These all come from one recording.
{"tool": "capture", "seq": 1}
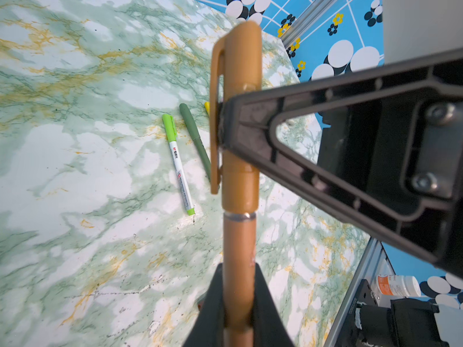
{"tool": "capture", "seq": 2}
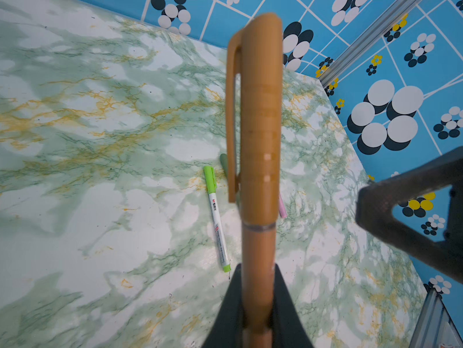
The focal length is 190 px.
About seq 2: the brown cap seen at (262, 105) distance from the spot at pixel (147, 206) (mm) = 236
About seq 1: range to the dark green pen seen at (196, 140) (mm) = 301
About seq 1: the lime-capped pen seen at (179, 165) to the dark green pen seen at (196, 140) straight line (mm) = 51
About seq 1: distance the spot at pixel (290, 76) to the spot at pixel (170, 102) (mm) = 465
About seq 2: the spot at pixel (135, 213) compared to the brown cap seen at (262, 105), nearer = brown cap seen at (262, 105)
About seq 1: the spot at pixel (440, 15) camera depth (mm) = 75
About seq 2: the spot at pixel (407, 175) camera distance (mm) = 64
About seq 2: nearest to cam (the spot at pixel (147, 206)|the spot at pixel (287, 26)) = spot at pixel (147, 206)
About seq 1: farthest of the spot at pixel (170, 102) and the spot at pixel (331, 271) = spot at pixel (331, 271)
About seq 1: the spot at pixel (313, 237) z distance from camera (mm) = 427
